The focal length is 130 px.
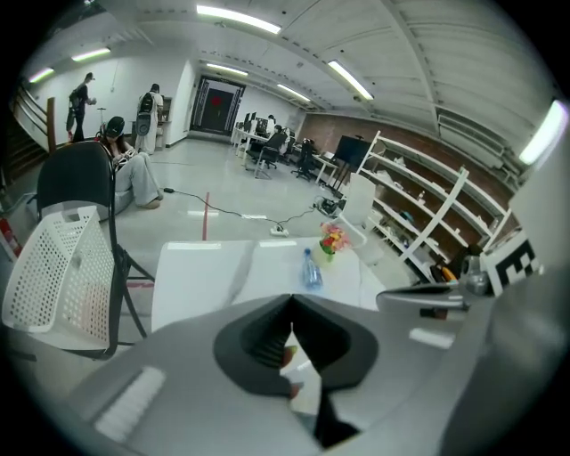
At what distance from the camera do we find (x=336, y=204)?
246.5 cm

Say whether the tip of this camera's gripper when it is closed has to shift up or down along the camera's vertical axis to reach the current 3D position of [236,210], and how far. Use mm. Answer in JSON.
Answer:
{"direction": "up", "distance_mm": 243}

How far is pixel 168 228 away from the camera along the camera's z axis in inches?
35.75

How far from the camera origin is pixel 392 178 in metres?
2.62

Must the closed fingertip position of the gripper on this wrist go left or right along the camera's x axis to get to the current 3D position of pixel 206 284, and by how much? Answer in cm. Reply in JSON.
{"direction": "left", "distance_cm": 26.5}

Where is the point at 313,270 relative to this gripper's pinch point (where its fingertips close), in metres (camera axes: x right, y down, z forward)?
(0.081, 0.107, 0.371)

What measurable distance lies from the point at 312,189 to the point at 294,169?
5.617ft

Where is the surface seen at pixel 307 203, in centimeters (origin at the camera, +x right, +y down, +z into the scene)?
(33.8, -43.0, 238.5)

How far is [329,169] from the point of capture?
13.623ft

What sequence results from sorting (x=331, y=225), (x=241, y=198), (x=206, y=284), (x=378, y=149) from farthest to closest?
(x=378, y=149)
(x=241, y=198)
(x=331, y=225)
(x=206, y=284)

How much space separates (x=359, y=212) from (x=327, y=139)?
4.57 meters

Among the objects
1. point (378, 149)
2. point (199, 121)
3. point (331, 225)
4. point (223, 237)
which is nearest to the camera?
point (331, 225)

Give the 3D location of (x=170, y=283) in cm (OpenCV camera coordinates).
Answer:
(-35.4, 16.9, 30.6)

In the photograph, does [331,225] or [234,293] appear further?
[331,225]

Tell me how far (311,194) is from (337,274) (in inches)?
96.94

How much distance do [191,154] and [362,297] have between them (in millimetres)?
3797

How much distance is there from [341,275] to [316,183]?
3723 mm

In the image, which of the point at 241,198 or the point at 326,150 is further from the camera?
the point at 326,150

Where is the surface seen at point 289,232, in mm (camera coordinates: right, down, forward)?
(1, 53, 1494)

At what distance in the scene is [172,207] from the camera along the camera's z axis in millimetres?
1087

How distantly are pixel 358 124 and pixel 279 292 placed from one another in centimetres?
495.4

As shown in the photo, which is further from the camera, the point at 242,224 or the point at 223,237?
the point at 242,224

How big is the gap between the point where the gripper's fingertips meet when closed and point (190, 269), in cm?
43.0

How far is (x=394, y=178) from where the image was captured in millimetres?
2572

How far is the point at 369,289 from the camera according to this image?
1.925 ft

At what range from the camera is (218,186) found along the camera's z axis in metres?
1.74

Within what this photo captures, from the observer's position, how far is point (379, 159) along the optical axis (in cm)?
269.9
